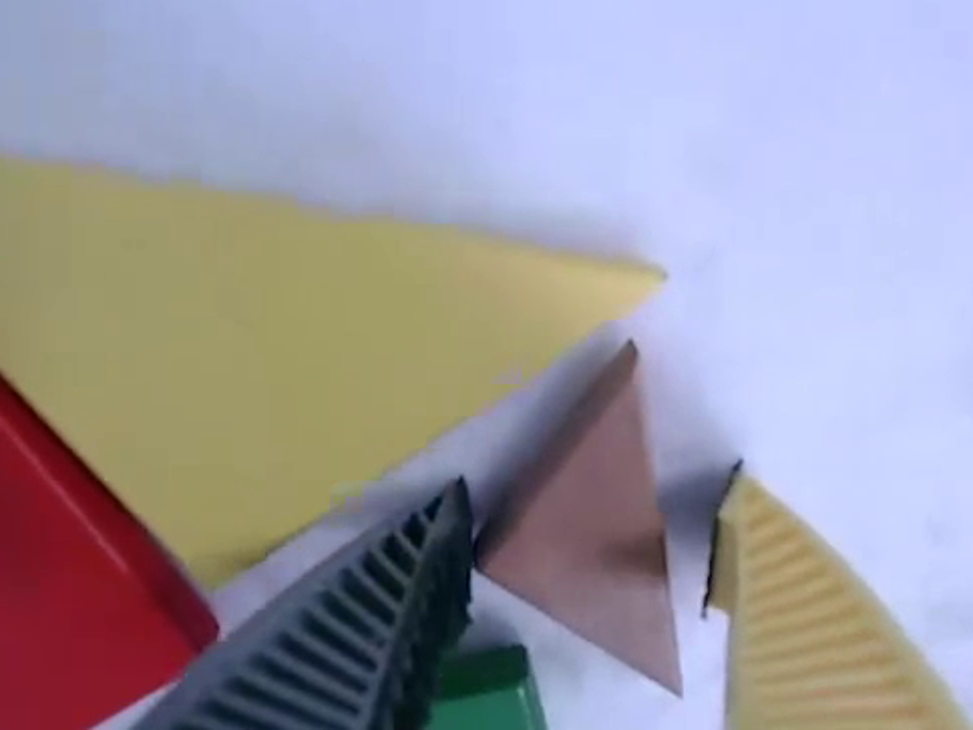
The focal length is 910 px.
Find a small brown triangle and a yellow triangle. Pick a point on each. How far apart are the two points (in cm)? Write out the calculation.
Small brown triangle: at (594, 543), depth ≈ 11.2 cm
Yellow triangle: at (244, 354), depth ≈ 10.4 cm
Difference across the image ≈ 4.7 cm
Depth difference = 11.2 - 10.4 = 0.8 cm
Straight-line distance = √(difference across the image² + depth difference²) = √(4.7² + 0.8²) = 4.8 cm
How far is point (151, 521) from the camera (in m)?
0.108
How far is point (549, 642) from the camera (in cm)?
12.6
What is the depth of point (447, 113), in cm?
10.6
